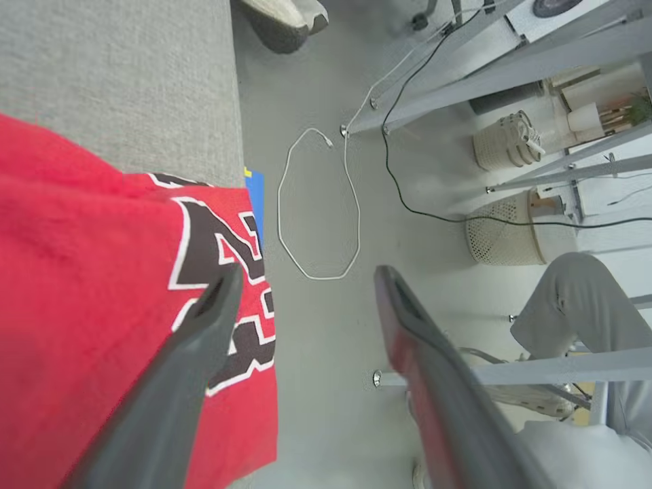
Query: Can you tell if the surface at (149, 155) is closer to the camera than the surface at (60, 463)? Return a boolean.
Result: False
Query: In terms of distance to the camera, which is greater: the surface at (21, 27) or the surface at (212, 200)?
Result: The surface at (212, 200).
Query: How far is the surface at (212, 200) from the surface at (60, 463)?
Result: 14.6 cm.
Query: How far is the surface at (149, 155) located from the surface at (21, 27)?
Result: 7.6 cm.
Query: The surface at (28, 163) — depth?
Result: 12.3 cm.
